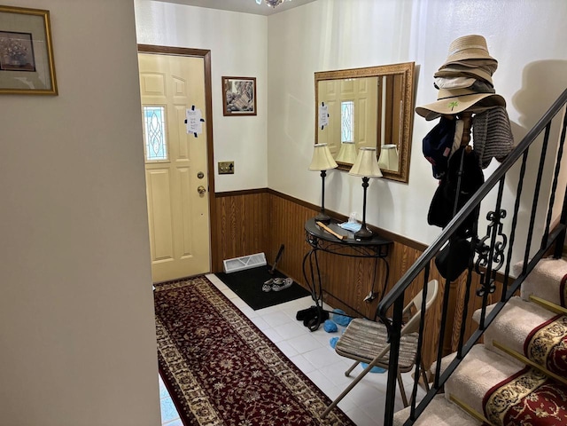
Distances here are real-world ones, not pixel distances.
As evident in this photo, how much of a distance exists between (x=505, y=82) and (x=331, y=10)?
160 centimetres

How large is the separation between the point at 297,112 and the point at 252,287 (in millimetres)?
1686

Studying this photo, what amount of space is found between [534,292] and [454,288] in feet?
1.58

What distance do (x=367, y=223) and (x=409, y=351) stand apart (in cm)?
111

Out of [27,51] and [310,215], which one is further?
[310,215]

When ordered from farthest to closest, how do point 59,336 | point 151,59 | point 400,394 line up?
point 151,59
point 400,394
point 59,336

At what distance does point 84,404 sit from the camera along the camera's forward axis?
174 centimetres

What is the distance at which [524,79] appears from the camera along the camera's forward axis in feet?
6.69

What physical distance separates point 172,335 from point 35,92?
217 cm

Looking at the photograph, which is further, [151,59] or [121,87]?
[151,59]

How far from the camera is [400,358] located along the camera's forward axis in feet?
7.23

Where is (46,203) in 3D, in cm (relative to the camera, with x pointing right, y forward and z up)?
(-86, 152, 3)

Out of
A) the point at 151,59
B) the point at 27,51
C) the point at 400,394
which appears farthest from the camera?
the point at 151,59

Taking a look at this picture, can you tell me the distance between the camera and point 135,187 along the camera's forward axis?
5.39 feet

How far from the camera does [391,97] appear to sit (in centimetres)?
279

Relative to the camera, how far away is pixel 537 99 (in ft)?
6.55

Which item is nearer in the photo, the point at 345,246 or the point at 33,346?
the point at 33,346

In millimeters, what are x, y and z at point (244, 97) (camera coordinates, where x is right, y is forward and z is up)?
(-380, 4156, 1141)

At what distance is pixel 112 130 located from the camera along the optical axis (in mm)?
1572

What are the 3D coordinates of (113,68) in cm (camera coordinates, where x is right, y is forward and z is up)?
(-62, 153, 52)

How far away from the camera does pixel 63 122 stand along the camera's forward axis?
4.90ft

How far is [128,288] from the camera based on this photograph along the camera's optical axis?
1713mm

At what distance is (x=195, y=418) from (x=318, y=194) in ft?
6.66
